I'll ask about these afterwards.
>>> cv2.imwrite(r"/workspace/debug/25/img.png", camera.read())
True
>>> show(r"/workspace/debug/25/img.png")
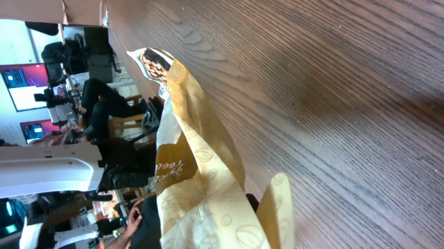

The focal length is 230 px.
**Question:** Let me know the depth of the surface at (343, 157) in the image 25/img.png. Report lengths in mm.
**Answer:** 205 mm.

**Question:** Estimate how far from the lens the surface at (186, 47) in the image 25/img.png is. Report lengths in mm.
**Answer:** 386 mm.

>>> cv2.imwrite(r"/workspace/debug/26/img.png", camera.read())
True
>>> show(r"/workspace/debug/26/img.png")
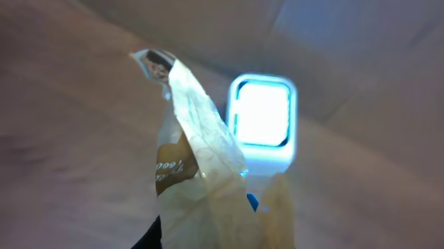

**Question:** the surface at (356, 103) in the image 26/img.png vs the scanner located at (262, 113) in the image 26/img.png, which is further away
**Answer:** The surface at (356, 103) in the image 26/img.png.

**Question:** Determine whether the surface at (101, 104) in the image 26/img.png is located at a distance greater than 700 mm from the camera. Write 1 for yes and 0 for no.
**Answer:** 0

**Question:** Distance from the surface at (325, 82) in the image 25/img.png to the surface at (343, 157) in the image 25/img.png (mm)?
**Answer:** 71 mm.

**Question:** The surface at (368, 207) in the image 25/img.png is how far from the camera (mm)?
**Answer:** 196 mm.

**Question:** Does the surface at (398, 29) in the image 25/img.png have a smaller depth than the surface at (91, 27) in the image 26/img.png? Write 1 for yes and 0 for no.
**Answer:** 1

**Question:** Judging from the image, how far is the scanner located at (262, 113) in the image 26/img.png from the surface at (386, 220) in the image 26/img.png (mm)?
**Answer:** 237 mm.

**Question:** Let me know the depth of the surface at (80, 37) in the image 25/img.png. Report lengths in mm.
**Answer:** 3423 mm.

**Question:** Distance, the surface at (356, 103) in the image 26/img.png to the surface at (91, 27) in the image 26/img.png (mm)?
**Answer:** 476 mm.

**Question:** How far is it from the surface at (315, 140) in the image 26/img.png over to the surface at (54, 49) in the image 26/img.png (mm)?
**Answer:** 467 mm.

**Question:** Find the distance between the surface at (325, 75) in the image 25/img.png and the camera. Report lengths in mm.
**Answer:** 202 mm.

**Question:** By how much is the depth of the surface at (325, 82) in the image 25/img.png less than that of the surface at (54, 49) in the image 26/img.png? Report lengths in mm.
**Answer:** 181 mm.

